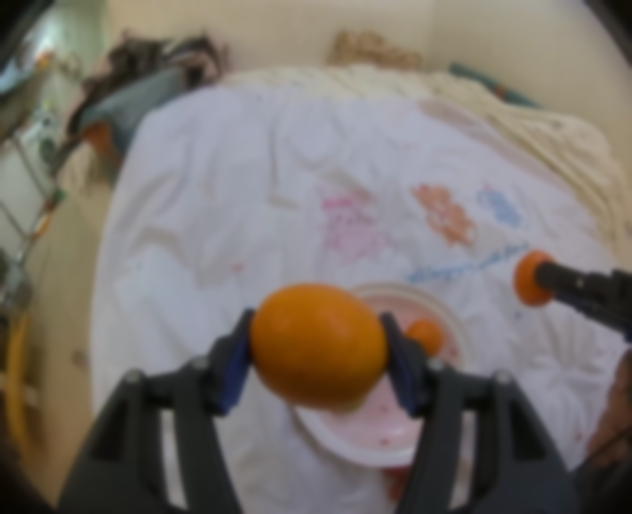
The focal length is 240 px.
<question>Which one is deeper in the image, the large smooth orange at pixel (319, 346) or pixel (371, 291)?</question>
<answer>pixel (371, 291)</answer>
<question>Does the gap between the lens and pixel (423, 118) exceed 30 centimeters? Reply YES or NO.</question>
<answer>YES</answer>
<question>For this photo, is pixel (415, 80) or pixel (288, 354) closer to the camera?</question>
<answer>pixel (288, 354)</answer>
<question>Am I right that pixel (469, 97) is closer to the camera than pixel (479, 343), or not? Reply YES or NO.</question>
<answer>NO</answer>
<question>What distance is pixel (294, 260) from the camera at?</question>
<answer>29 centimeters</answer>
